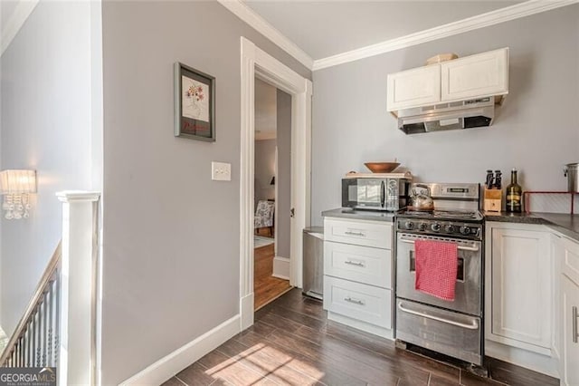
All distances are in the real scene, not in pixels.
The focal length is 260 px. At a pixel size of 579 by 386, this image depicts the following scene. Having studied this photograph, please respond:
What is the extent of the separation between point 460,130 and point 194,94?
231 cm

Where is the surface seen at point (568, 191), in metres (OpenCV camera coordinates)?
(2.05, -0.01, 1.89)

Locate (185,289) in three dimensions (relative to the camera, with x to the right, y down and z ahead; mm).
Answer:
(-704, 655, 1747)

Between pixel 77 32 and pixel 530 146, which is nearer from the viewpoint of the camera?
pixel 77 32

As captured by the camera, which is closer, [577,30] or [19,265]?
[577,30]

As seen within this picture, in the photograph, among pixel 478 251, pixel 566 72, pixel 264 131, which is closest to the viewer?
pixel 478 251

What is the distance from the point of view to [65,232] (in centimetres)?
127

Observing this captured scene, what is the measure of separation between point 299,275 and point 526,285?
205 centimetres

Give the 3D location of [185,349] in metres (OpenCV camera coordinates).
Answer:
(-0.69, 1.05, 1.72)

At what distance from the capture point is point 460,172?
7.78 ft

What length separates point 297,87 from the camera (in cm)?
290

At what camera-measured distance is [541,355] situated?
168 centimetres

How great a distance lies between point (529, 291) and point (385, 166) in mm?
1356

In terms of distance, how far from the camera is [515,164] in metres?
2.16

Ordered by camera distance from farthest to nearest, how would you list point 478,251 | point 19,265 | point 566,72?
point 19,265 > point 566,72 > point 478,251

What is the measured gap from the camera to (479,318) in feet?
5.54

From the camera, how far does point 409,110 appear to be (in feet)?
7.44

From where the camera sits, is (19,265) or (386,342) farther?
(19,265)

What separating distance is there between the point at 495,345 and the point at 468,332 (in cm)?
33

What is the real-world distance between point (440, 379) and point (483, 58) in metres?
2.26

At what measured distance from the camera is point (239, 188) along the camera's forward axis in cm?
215

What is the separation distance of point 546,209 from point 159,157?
2900 mm

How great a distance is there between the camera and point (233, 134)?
2084 mm
